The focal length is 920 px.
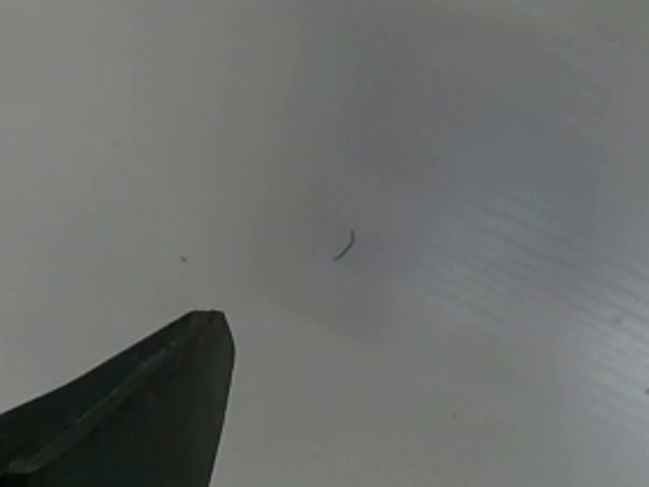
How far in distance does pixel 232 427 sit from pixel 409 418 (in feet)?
0.18

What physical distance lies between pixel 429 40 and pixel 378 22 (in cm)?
1.4

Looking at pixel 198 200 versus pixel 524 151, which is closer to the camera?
pixel 524 151

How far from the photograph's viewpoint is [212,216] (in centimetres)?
26.2

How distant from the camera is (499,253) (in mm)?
237

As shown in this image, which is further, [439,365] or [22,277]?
[22,277]

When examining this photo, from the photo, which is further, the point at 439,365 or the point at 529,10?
the point at 439,365

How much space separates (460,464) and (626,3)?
13.8cm

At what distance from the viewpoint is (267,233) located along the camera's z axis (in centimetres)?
25.8

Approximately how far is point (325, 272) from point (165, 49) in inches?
2.88

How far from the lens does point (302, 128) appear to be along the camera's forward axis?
244 millimetres

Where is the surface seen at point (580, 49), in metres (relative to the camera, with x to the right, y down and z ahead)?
(0.061, -0.046, 0.212)

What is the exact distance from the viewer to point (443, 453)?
0.27m

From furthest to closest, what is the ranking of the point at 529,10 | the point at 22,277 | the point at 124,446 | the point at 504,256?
the point at 22,277 > the point at 504,256 > the point at 529,10 > the point at 124,446

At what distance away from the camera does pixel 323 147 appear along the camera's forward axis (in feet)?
0.80

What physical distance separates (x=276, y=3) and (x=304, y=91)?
0.076 ft

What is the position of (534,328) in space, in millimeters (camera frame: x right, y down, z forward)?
(57, 23, 241)

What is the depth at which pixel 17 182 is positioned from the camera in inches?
11.01

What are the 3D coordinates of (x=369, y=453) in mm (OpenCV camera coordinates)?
(14, 62, 273)

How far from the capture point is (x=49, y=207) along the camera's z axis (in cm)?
27.9

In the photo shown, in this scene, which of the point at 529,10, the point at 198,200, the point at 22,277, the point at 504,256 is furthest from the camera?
the point at 22,277

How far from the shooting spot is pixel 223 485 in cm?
29.6

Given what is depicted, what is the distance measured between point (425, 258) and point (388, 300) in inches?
0.67
